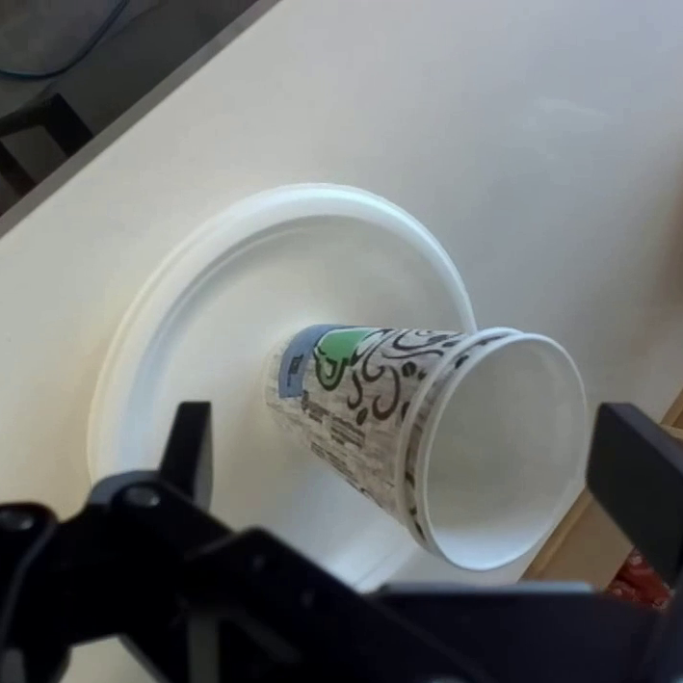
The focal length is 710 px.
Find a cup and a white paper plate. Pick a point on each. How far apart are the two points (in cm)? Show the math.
Cup: at (438, 412), depth ≈ 23.1 cm
White paper plate: at (314, 253), depth ≈ 33.8 cm
Gap in the image plane ≈ 7.4 cm
Depth gap = 33.8 − 23.1 = 10.7 cm
Distance = √(gap in the image plane² + depth gap²) = √(7.4² + 10.7²) = 13.0 cm
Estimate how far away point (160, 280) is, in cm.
28.7
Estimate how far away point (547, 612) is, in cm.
9.1
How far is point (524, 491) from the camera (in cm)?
27.1
